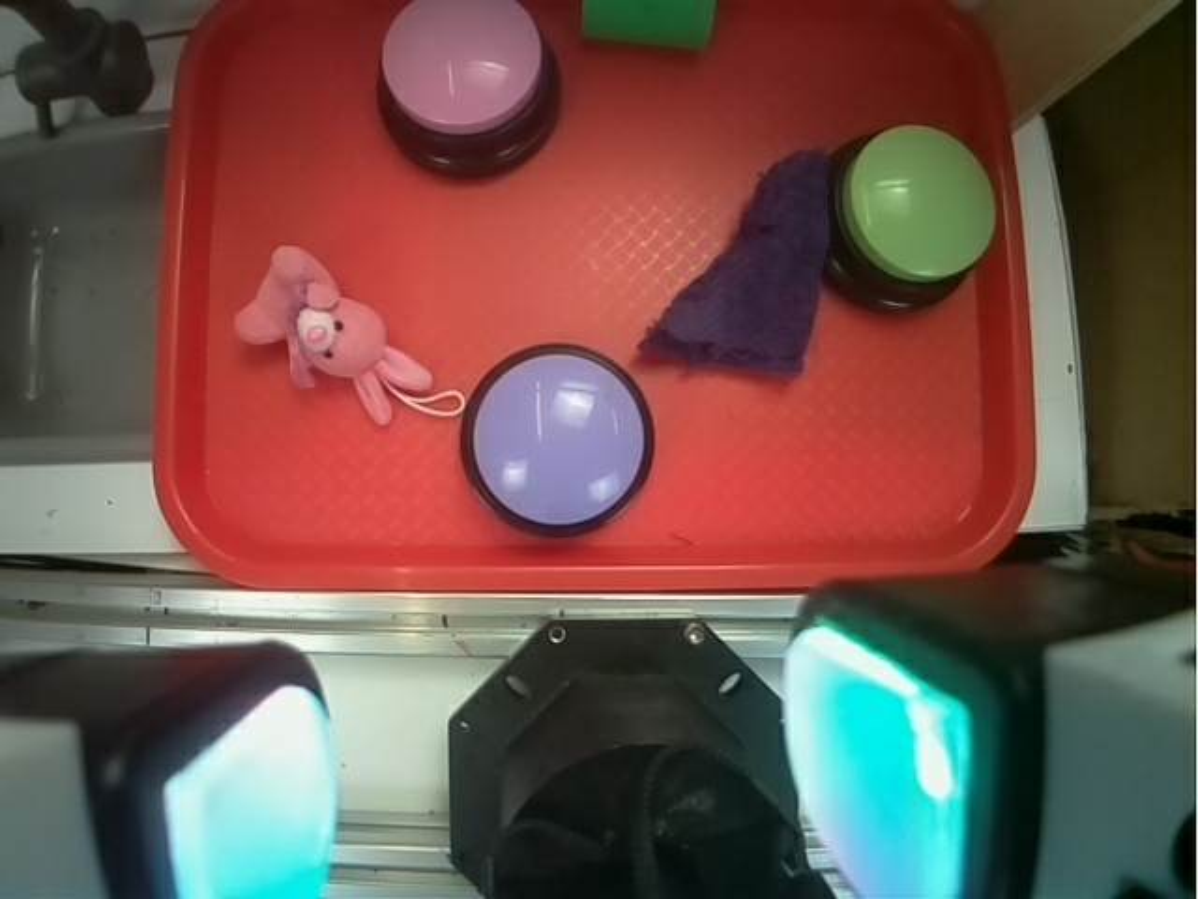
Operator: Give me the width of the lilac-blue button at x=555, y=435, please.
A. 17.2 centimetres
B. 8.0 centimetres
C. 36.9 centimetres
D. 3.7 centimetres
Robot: B. 8.0 centimetres
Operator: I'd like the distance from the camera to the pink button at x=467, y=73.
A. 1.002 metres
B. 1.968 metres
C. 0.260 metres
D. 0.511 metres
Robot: C. 0.260 metres
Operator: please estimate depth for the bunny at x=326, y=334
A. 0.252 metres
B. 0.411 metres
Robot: A. 0.252 metres
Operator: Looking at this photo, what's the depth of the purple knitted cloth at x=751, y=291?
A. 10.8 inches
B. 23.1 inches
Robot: A. 10.8 inches
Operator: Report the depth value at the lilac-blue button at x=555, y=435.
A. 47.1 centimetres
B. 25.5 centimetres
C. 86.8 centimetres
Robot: B. 25.5 centimetres
